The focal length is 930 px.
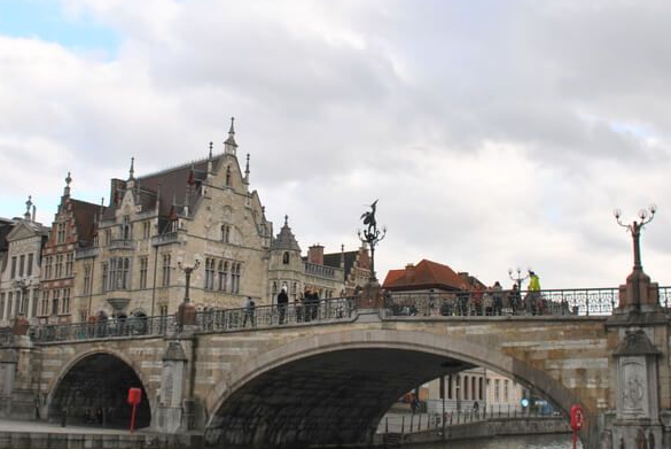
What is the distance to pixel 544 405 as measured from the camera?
81.1 m

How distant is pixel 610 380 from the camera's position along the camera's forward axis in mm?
25895

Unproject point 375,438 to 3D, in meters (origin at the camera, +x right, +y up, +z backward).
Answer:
(1.95, -10.48, -46.32)

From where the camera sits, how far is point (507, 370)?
27708 millimetres

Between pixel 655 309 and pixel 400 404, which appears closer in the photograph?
pixel 655 309

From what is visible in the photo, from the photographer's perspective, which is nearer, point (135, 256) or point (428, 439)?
point (428, 439)

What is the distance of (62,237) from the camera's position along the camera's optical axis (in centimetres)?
6609

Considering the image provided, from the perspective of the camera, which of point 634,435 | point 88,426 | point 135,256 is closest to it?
point 634,435

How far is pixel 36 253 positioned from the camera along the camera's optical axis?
68.0m

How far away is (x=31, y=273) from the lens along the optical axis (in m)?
68.3

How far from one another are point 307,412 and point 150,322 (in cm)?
797

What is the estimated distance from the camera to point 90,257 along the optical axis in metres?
63.6

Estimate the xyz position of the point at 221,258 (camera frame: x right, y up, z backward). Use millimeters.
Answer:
(-7511, -2263, -61142)

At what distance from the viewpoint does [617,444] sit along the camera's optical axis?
24.6 m

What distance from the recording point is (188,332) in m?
36.3

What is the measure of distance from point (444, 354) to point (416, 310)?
7.12ft

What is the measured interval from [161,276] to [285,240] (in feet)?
34.5

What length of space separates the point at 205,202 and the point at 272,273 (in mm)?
7889

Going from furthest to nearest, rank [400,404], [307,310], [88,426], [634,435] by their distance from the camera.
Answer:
1. [400,404]
2. [88,426]
3. [307,310]
4. [634,435]

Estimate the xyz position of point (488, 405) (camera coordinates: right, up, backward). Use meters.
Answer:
(13.12, -15.59, -81.34)

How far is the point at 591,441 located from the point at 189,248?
1434 inches

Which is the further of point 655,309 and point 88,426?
point 88,426

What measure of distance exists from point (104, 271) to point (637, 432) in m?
44.5
